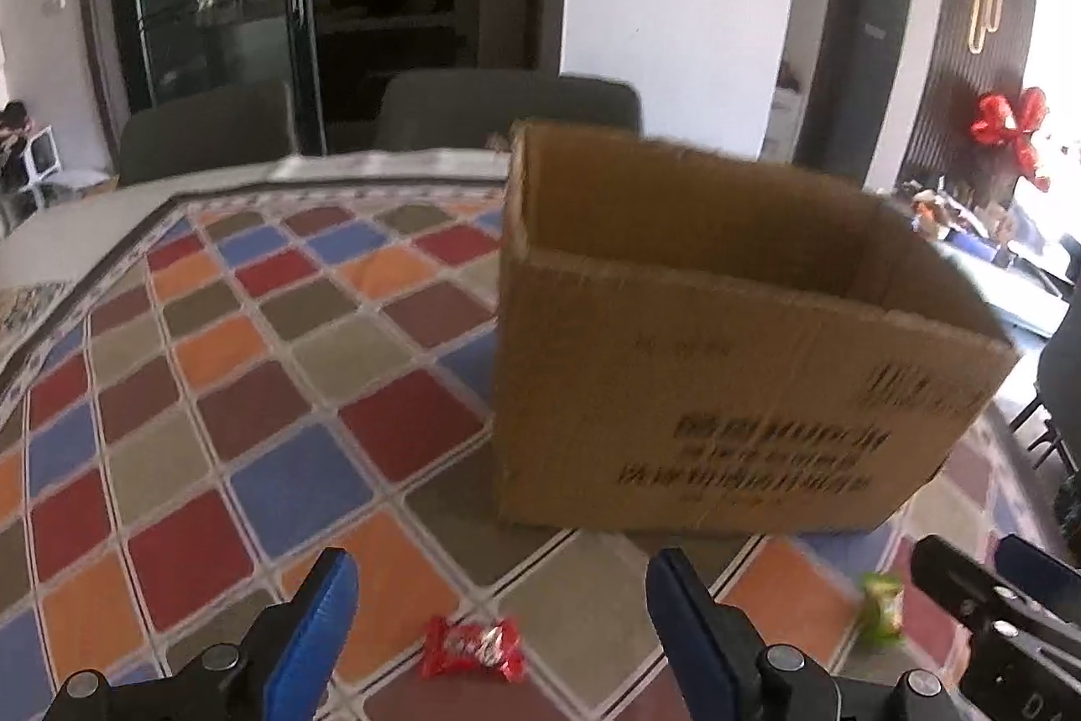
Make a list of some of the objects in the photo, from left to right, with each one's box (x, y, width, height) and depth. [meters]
- gray chair: [118, 81, 180, 105]; 0.679 m
- gray chair: [376, 69, 266, 82]; 0.615 m
- red candy packet: [420, 617, 105, 66]; 0.203 m
- cardboard box: [494, 123, 523, 410]; 0.155 m

